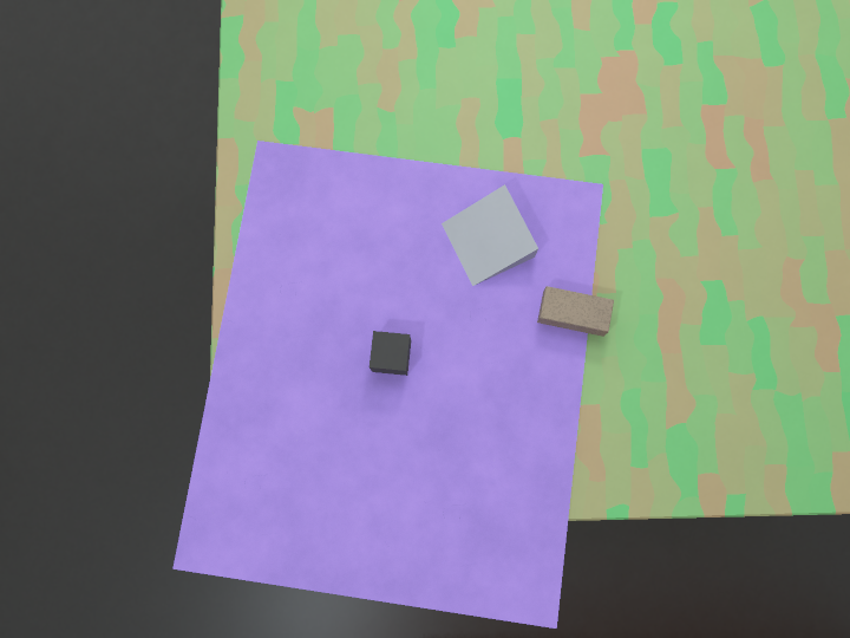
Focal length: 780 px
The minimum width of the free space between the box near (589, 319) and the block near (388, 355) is 13 centimeters.
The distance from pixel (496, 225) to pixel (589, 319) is 13 centimeters.
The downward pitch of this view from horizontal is 79 deg.
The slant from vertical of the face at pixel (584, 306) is 90 deg.
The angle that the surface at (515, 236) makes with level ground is 24 deg.
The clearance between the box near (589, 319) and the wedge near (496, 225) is 4 centimeters.
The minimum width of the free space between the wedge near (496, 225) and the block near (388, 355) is 8 centimeters.
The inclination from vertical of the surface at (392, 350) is 90 deg.
